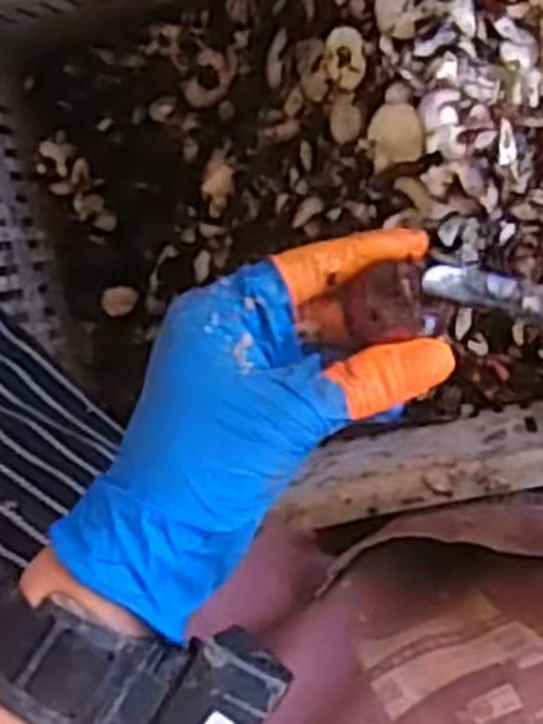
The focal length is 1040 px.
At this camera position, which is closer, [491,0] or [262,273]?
[262,273]

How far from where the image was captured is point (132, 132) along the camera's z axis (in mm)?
688

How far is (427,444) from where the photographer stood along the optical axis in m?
0.532

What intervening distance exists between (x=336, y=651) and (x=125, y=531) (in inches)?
5.10

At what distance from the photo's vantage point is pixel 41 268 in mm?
705

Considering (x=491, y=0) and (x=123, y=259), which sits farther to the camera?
(x=123, y=259)

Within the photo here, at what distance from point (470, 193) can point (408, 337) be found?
5.83 inches

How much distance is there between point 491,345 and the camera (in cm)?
57.7

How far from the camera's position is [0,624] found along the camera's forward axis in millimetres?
334

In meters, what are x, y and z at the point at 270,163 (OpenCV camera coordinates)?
(0.000, -0.111, 0.583)

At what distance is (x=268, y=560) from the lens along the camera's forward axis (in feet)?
1.537

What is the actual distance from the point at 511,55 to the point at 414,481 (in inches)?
8.45

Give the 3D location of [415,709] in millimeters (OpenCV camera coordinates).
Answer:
(52, 123, 376)

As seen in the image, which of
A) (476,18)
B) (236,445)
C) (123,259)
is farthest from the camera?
(123,259)

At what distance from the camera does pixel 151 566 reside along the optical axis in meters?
0.332

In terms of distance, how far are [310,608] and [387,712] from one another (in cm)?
6.8

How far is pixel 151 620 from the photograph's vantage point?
338mm

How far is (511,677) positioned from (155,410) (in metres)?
0.162

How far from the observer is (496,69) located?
498 mm

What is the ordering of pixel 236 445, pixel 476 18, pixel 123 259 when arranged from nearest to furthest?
1. pixel 236 445
2. pixel 476 18
3. pixel 123 259

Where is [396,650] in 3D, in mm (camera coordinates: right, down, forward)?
(50, 114, 418)

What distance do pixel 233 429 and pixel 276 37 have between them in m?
0.319
